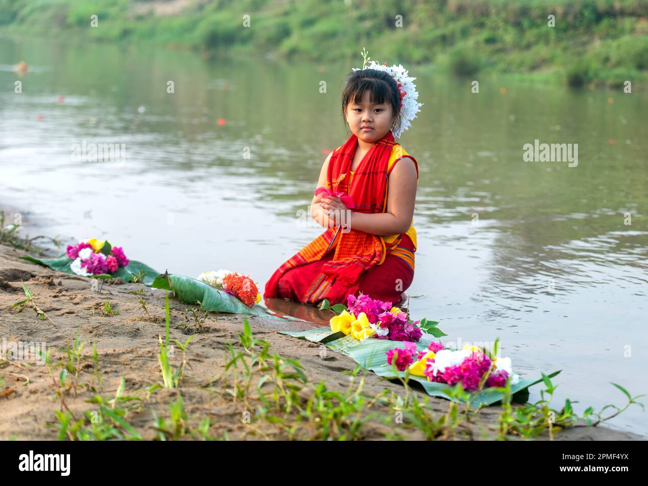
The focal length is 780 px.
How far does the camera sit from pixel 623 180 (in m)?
8.77

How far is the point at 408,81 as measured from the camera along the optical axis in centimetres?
476

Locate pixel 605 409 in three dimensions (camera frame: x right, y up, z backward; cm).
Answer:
(121, -72, -335)

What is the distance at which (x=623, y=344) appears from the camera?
422 centimetres

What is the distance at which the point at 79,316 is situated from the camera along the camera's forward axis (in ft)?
12.5

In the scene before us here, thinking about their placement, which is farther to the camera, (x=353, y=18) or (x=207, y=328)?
(x=353, y=18)

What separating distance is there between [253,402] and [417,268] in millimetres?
3226

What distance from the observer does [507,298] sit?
5.02 meters

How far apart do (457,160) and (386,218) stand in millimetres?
5669

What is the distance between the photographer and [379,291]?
15.2 ft

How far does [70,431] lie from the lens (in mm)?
2458

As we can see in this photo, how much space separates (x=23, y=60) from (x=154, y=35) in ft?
51.5

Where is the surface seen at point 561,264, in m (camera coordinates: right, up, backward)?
(1.75, -0.16, -5.72)

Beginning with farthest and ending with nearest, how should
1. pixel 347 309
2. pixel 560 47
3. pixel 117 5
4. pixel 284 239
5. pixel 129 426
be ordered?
1. pixel 117 5
2. pixel 560 47
3. pixel 284 239
4. pixel 347 309
5. pixel 129 426

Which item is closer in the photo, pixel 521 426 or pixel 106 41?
pixel 521 426

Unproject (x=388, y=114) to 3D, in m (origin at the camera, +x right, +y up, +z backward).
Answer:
(0.39, 0.77, -4.65)

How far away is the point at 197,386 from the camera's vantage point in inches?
112

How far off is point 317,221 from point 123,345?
5.51 ft

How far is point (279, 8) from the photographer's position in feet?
127

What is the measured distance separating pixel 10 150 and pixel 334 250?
6657 mm

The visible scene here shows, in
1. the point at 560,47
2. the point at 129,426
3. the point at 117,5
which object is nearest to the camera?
the point at 129,426

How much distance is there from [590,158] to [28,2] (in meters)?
48.5

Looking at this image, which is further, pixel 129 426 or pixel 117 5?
pixel 117 5
